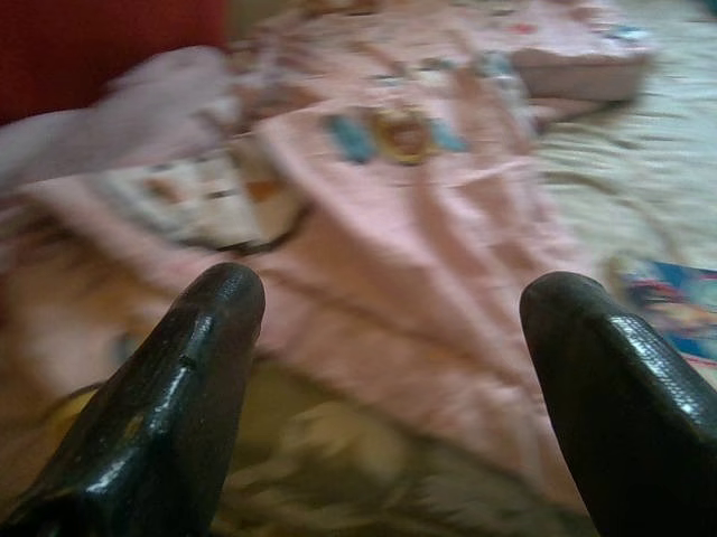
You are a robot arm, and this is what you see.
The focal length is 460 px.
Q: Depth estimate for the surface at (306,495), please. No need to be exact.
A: Approx. 33 cm.
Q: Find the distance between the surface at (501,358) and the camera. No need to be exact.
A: Approx. 29 cm.
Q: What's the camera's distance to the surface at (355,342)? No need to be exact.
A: Approx. 30 cm.
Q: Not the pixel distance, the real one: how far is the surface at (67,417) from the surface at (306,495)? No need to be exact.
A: Approx. 17 cm.
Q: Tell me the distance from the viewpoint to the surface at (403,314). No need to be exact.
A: Approx. 30 cm.
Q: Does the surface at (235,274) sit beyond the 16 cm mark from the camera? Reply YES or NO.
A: NO.
